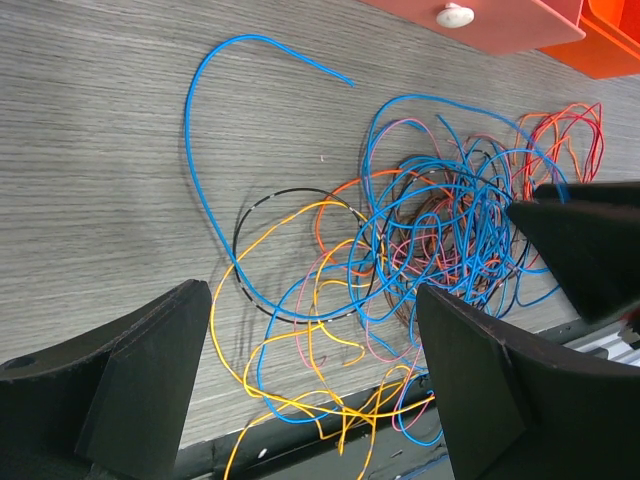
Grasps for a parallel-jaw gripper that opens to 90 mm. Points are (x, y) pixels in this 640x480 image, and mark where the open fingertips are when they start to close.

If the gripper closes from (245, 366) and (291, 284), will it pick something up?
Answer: No

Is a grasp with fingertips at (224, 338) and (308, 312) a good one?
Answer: Yes

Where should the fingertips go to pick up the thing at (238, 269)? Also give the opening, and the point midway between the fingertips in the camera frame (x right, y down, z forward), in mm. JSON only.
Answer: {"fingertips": [[229, 336], [304, 309]], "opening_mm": 50, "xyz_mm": [-31, 49, 238]}

